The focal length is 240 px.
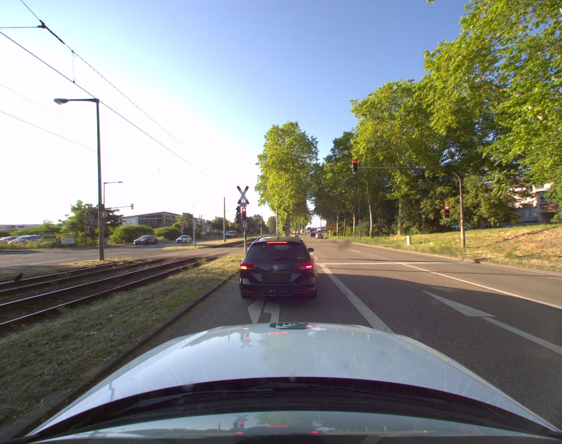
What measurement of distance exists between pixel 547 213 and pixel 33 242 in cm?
7860

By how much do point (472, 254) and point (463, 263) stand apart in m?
1.89

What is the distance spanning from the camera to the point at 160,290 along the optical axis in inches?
241

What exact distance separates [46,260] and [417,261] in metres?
25.2

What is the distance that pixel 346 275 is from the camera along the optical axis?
8.28 meters

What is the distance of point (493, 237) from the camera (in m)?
15.5

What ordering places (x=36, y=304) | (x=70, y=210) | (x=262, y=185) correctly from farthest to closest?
1. (x=262, y=185)
2. (x=70, y=210)
3. (x=36, y=304)

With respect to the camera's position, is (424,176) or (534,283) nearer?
(534,283)

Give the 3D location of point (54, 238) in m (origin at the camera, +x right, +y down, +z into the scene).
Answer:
(-30.77, 2.20, 33.11)

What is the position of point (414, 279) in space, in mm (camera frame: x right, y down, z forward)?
(4212, 1814, 7377)

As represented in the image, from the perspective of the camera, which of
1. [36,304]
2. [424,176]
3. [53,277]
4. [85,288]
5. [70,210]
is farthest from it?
[70,210]

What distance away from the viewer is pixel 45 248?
1278 inches

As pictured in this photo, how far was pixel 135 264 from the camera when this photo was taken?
500 inches

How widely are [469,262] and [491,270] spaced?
245cm

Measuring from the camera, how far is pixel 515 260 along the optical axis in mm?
9871

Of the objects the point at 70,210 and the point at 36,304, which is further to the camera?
the point at 70,210

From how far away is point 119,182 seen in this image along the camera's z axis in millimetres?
38767

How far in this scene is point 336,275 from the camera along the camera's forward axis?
841 centimetres

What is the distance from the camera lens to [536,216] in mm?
47792

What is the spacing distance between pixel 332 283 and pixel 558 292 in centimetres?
540

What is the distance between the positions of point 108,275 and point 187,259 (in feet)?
15.3

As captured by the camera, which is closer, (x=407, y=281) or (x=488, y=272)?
(x=407, y=281)

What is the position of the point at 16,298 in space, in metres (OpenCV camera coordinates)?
(-7.15, 2.06, 6.54)
